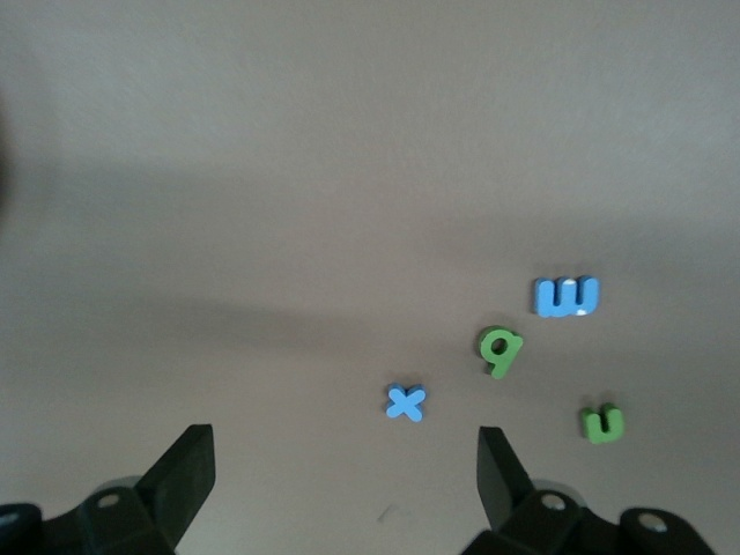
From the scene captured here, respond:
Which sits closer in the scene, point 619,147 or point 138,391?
point 619,147

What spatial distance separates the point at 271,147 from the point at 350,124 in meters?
0.05

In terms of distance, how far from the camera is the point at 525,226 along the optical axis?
0.891 ft

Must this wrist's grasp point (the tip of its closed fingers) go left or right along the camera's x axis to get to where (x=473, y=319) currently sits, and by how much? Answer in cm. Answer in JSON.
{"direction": "right", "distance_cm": 7.5}

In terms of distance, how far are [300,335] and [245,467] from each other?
0.371 feet

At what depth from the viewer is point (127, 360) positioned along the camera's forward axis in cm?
30.3

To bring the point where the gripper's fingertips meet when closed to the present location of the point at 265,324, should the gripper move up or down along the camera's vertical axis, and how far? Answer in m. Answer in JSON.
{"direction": "up", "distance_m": 0.035}

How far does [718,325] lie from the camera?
0.28 meters

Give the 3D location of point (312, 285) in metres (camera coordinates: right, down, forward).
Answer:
(-0.039, 0.002, 0.285)

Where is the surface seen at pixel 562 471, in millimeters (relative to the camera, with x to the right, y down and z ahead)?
(135, 135, 318)

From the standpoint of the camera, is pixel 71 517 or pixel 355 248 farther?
pixel 355 248

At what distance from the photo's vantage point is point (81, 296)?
0.29m

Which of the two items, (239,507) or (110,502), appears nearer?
(110,502)

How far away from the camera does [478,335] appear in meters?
0.29

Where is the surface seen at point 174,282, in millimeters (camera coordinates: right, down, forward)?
(-129, 0, 288)

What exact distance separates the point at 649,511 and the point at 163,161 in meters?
0.28

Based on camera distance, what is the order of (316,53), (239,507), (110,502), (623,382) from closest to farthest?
(110,502) < (316,53) < (623,382) < (239,507)

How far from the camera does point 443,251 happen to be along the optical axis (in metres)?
0.28

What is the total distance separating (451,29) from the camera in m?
0.24

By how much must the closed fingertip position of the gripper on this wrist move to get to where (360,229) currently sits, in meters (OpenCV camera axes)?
(0.002, -0.095, 0.111)

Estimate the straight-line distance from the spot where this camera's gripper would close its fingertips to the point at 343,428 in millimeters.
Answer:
154

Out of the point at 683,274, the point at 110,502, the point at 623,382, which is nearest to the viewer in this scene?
the point at 110,502

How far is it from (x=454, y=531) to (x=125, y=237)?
31.1 cm

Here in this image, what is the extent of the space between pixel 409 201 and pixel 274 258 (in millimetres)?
91

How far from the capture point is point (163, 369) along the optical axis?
0.30 meters

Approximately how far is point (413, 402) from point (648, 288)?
166mm

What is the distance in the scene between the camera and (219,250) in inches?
11.07
